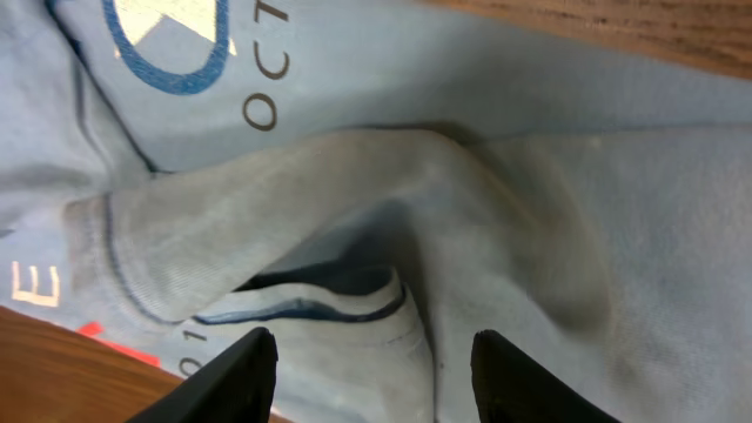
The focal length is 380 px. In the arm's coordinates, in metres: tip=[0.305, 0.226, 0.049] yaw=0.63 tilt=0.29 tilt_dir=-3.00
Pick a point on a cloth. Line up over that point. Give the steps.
Cloth: at (559, 235)
Spot straight below the gripper: (409, 262)
Offset right in the image ≈ 0.051 m
Offset up in the image ≈ 0.016 m
Image right, in the arm's axes = (cos(yaw), sin(yaw)) = (cos(0.63), sin(0.63)) = (0.808, 0.589)
Image up, in the arm's axes = (-sin(yaw), cos(yaw)) = (-0.589, 0.808)
Move = offset right × image right + offset up × image up = 0.051 × (0.808, 0.589) + 0.016 × (-0.589, 0.808) = (0.032, 0.043) m
Goal = tip + move = (0.305, 0.226) + (0.032, 0.043) = (0.337, 0.269) m
Distance to move = √(0.032² + 0.043²) = 0.054 m
Lined up before moving (within 0.02 m)? 0.054 ≥ 0.02, so no
